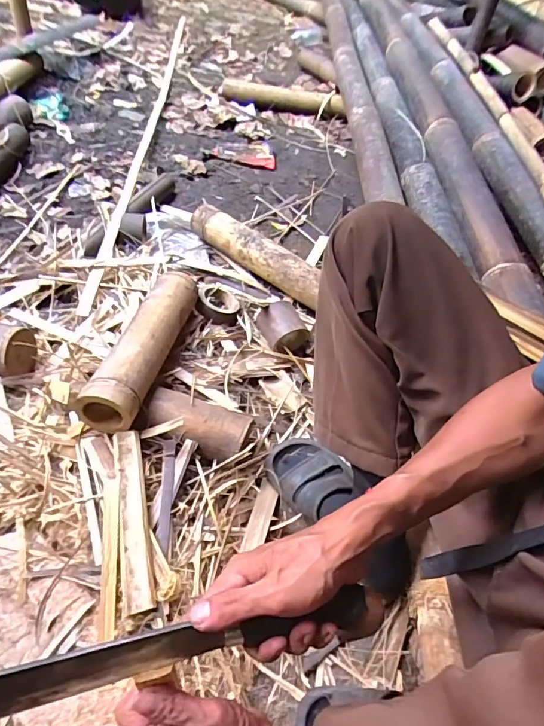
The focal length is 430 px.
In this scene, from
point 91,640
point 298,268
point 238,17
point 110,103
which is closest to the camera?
point 91,640

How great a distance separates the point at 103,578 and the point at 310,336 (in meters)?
0.516

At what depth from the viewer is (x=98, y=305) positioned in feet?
2.738

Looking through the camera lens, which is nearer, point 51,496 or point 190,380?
point 51,496

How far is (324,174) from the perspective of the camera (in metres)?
1.255

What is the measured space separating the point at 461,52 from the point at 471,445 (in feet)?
5.352

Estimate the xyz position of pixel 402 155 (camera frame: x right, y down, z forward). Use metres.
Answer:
(0.332, -0.528, 1.112)

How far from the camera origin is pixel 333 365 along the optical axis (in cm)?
51.8

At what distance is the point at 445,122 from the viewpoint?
110.4cm

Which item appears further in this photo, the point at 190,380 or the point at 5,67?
the point at 5,67

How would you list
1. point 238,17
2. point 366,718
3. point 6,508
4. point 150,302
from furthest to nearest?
point 238,17 > point 150,302 > point 6,508 > point 366,718

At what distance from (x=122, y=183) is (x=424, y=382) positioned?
1.000 m

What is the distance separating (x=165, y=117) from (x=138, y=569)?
1.368 metres

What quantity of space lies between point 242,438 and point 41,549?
0.288 m

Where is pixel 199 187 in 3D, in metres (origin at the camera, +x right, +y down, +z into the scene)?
(-0.190, -0.463, 1.165)

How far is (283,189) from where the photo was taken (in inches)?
48.11

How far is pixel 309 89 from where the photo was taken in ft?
5.228

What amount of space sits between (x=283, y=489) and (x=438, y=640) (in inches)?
10.89

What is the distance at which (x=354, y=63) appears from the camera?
1.368m

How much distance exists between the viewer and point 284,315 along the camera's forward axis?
0.790 metres

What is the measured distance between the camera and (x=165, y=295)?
758 mm

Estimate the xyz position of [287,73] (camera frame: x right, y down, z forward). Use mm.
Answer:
(61, -1144, 1745)

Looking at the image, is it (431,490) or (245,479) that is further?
(245,479)
